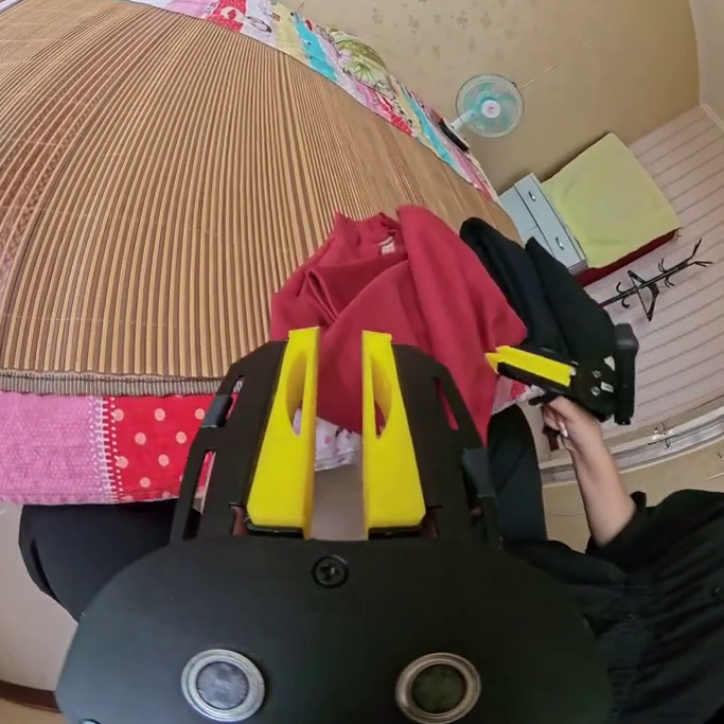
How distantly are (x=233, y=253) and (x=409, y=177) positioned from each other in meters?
0.695

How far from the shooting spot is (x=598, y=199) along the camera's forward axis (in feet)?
6.472

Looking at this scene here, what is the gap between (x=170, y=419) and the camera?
0.216 meters

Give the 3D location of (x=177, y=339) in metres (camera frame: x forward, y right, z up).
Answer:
(0.233, -0.163, 0.018)

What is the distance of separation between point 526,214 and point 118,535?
10.589 feet

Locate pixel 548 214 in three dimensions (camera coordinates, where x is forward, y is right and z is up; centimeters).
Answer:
(224.7, 175.5, 132.2)

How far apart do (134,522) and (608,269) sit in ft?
11.054

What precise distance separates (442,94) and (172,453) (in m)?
2.347

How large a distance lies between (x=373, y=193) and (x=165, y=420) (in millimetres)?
576

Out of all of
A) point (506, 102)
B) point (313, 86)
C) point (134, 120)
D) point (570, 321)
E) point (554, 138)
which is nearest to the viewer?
point (134, 120)

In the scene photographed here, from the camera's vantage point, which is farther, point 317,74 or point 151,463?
point 317,74

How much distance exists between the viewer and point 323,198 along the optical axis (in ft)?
1.448

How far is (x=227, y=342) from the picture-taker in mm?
263

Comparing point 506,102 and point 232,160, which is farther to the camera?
point 506,102

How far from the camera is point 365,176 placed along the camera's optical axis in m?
0.576

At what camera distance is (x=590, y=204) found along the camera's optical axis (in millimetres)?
2037

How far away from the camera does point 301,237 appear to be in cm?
37.6

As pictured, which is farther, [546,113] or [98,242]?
[546,113]

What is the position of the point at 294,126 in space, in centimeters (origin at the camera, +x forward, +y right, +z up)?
(46.5, -13.0, 46.2)

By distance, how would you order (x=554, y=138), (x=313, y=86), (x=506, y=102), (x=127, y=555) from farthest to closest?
(x=554, y=138)
(x=506, y=102)
(x=313, y=86)
(x=127, y=555)

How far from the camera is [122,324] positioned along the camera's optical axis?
0.664 feet

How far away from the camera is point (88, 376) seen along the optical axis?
17.3 centimetres

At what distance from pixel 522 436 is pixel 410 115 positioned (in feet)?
4.867
